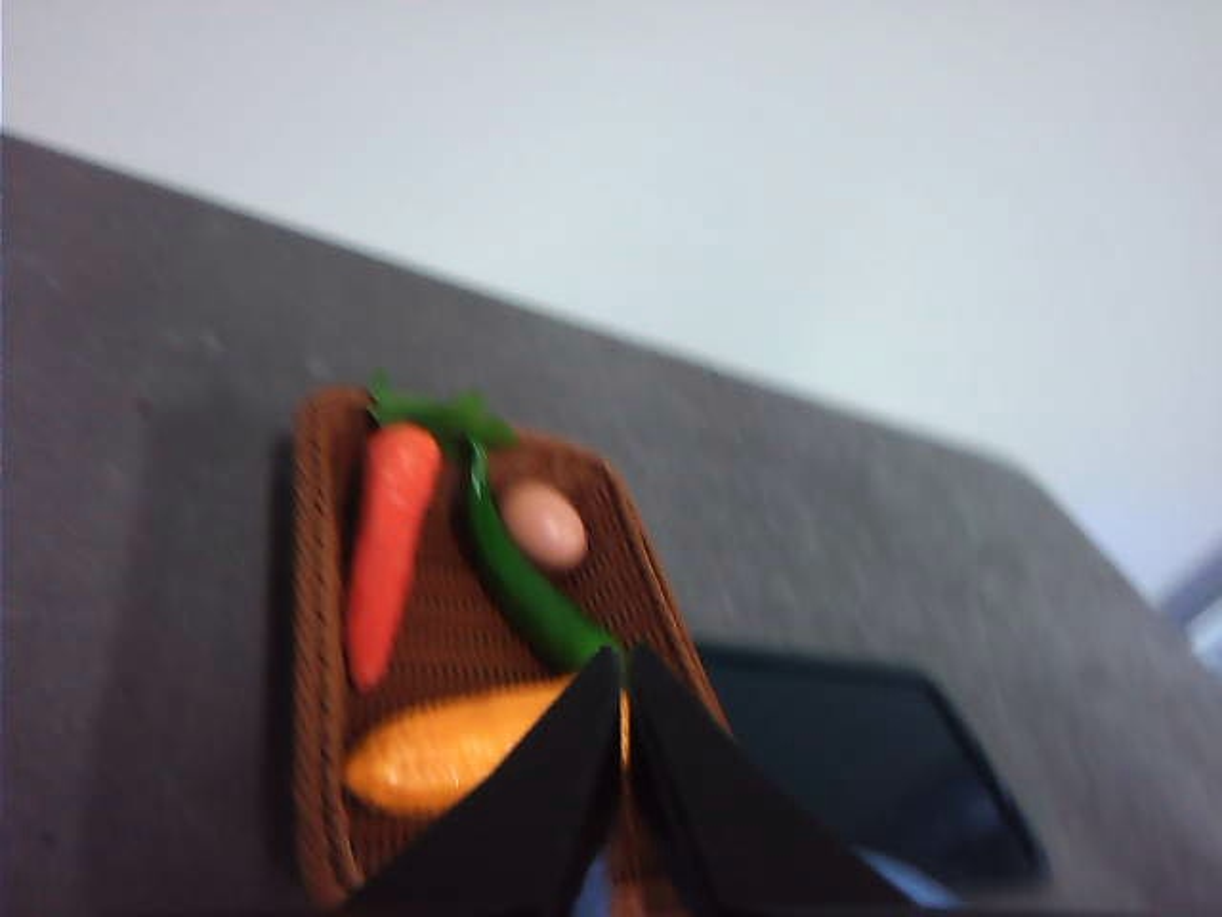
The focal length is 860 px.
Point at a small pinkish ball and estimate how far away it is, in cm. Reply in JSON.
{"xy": [545, 522], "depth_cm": 49.7}
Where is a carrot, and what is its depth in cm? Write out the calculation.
Pixel: (386, 545)
Opposite edges: (354, 552), (414, 561)
Apparent size = √((414 - 354)² + (561 - 552)²) = 61 px
Physical size ≈ 2.9 cm
Distance = focal length × physical size / apparent size = 860 × 2.9 / 61 = 40.9 cm
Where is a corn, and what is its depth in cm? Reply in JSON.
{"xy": [449, 751], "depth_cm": 33.8}
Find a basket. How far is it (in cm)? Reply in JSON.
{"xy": [327, 633], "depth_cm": 34.3}
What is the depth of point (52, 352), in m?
0.48
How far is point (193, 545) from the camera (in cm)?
42.5
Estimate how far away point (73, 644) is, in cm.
35.8
